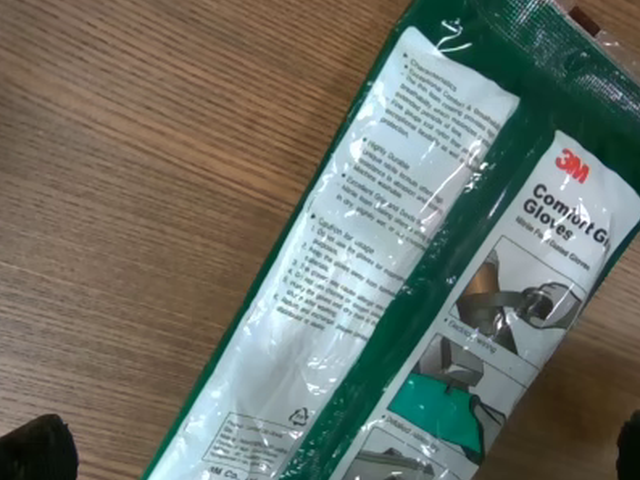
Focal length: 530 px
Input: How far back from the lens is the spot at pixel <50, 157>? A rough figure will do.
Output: 19 cm.
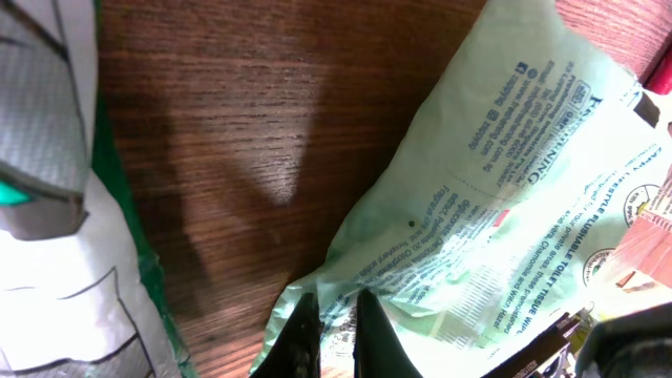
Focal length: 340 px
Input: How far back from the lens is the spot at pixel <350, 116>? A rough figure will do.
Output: 8 cm.
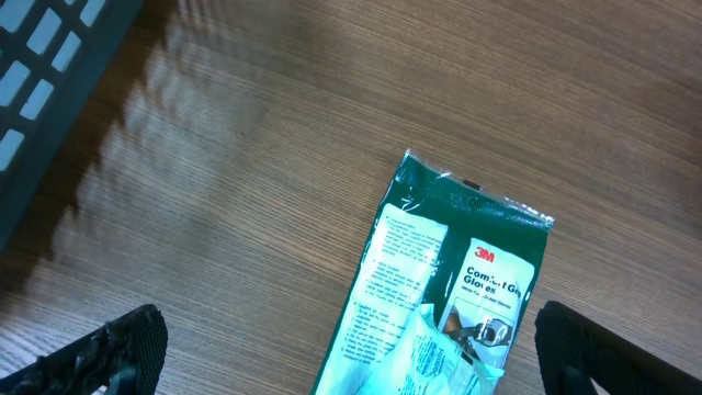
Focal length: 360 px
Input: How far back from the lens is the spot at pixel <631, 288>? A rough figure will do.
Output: 29 cm.
